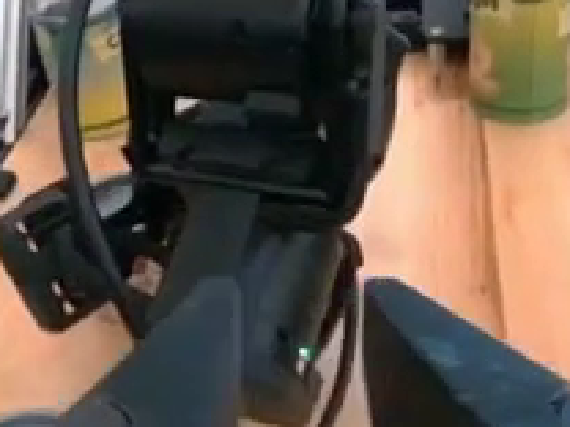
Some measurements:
### Does the green can located at x=522, y=31 lie beyond 20 centimetres of the camera?
yes

### How far from the camera would you say pixel x=102, y=201 is, in centimetres? Answer in a sentence.
From where the picture was taken, pixel x=102, y=201 is about 36.9 centimetres away.

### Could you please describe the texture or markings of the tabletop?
The tabletop is light brown with a wood-like grain and a darker seam line running along its right side.

### Pick the farther one: pixel x=346, y=6 or pixel x=554, y=50. Answer in a sentence.
Of pixel x=346, y=6 and pixel x=554, y=50, the one sitting further away is pixel x=554, y=50.

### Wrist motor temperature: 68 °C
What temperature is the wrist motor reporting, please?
68 °C

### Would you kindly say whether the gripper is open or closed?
It is open

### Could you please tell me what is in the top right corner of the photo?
A green cylindrical container, like a can

